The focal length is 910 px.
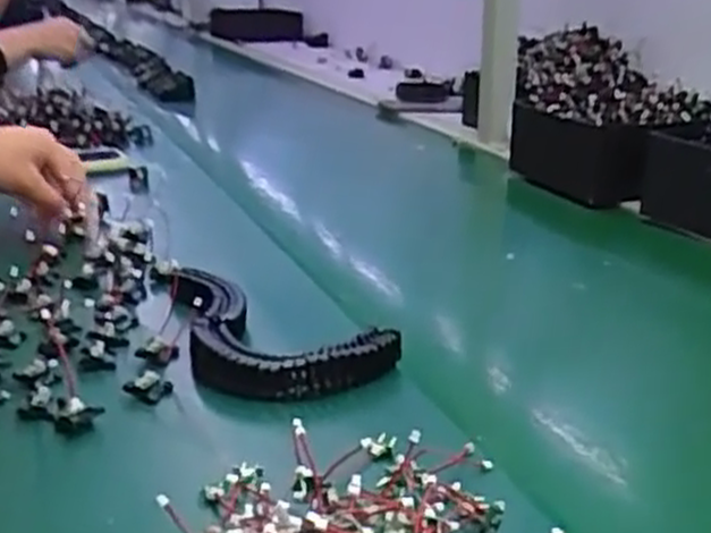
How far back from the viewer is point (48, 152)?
0.836 m

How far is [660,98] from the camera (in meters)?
1.168

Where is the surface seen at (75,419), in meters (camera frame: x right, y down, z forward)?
(-0.156, 0.085, 0.513)

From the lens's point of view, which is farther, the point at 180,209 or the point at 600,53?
the point at 600,53

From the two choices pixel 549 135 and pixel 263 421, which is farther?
pixel 549 135

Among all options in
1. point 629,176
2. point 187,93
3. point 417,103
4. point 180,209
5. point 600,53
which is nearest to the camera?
point 629,176

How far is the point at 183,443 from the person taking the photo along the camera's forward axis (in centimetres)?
51.9

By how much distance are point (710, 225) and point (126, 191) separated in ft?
2.133

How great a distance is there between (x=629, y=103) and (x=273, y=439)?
0.840 meters

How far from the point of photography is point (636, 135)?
3.163ft

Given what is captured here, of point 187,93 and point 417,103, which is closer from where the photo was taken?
point 187,93

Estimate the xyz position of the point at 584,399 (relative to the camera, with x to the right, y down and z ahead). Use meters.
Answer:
(0.289, 0.168, 1.138)

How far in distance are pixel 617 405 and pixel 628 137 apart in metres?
0.339

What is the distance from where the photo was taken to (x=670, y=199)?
1.004 m

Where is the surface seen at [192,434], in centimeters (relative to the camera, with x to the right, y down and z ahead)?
(-9.4, 9.7, 52.7)

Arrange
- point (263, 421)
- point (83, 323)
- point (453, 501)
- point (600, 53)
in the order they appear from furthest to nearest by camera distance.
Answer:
point (600, 53) → point (83, 323) → point (263, 421) → point (453, 501)

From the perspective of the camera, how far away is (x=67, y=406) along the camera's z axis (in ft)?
1.709

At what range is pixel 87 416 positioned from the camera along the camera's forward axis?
513mm

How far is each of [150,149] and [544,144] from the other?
51.3cm

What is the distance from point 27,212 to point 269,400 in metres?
0.404

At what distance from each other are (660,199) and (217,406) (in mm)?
653

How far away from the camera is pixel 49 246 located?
31.63 inches

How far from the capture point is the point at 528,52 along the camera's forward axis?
152.3cm
